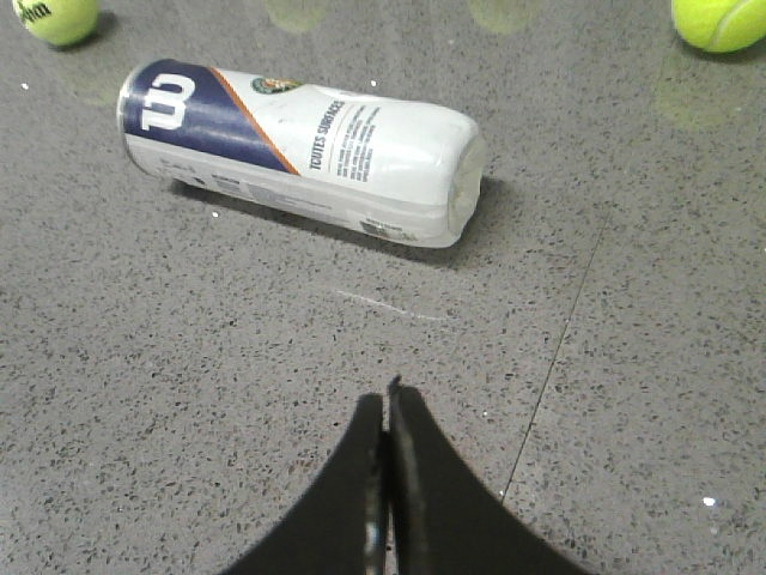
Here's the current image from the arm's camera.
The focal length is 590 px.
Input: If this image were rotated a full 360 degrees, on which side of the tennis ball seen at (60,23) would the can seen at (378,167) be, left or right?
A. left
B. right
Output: B.
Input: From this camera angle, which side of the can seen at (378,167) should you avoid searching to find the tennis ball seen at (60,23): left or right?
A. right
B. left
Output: A.
